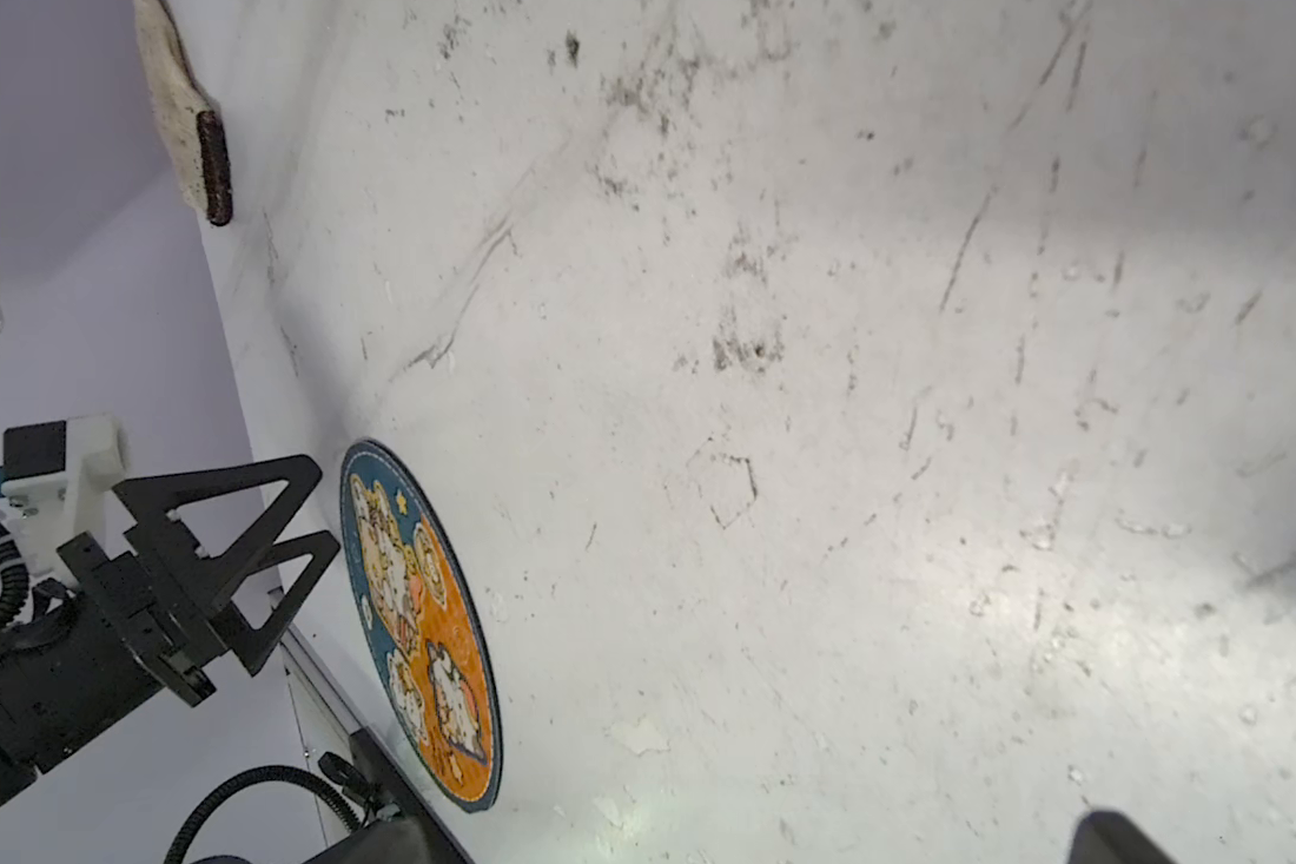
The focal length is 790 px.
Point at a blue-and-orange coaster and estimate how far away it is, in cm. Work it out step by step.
Position in the image: (414, 599)
Edges: (364, 440), (477, 809)
Apparent span = √((477 − 364)² + (809 − 440)²) = 386 px
Actual span ≈ 17.8 cm
Distance = focal length × actual span ÷ apparent span = 790 × 17.8 ÷ 386 = 36.4 cm
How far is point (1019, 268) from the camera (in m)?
0.130
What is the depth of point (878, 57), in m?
0.139
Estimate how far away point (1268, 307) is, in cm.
10.6
